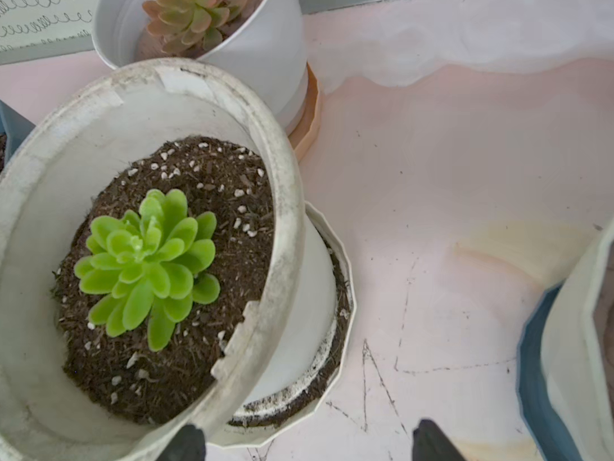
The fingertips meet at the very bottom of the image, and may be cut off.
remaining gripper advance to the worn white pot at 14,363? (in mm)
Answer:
63 millimetres
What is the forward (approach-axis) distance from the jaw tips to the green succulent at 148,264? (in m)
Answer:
0.077 metres
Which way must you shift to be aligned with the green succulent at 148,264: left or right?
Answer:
left
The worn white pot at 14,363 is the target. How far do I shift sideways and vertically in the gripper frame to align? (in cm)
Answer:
left: 13.2 centimetres, down: 4.1 centimetres
